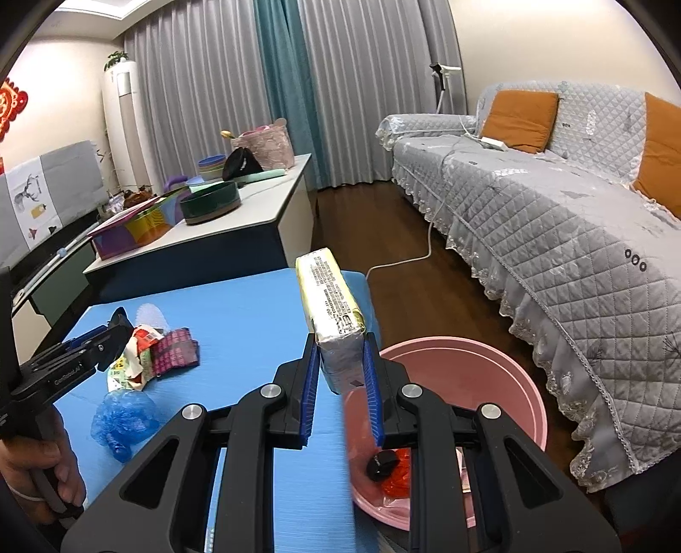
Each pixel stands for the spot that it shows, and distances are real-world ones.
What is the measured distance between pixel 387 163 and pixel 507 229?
1800 mm

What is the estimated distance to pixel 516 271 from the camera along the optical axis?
1.726 ft

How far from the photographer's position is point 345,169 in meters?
2.119

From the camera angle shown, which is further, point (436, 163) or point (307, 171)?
point (307, 171)

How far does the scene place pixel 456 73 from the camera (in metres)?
1.558

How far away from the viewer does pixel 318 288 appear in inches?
5.44

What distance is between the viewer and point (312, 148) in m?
1.954

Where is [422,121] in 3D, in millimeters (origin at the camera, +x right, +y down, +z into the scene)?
(546, -1054, 1453)

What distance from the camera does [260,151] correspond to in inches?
33.32

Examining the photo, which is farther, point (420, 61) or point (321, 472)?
point (420, 61)

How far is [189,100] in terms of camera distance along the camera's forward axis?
161.2 cm

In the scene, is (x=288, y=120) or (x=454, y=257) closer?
(x=454, y=257)

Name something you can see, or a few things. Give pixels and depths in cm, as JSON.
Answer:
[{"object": "quilted grey sofa", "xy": [553, 212], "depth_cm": 36.6}, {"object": "cluttered white table", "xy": [255, 212], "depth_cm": 47.9}]

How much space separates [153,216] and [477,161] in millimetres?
908

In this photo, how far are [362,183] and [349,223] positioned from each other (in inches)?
35.72

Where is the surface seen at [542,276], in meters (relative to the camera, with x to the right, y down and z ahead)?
(0.423, -0.005, 0.427)

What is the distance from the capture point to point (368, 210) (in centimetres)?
161.2

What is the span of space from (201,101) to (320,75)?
1049 millimetres
